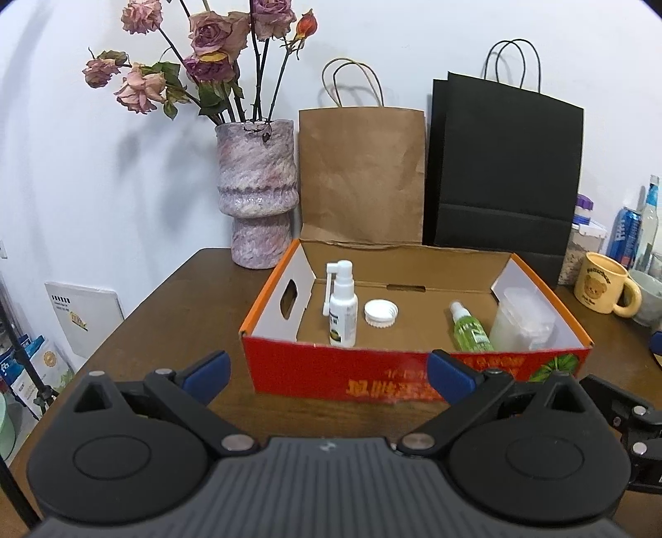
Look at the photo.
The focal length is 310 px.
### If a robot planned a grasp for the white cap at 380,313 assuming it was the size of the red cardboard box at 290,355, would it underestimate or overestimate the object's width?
Overestimate.

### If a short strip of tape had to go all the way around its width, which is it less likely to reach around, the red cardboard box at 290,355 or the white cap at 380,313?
The red cardboard box.

